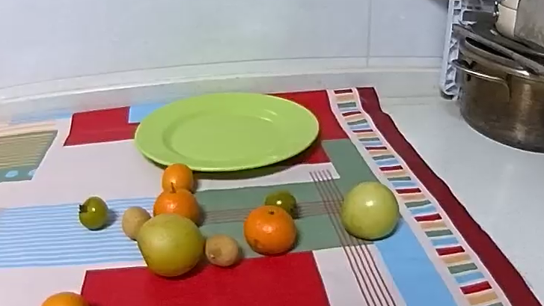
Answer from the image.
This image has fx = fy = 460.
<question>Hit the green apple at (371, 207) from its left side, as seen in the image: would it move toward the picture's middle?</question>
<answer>no</answer>
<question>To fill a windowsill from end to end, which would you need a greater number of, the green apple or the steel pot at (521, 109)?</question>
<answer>the green apple</answer>
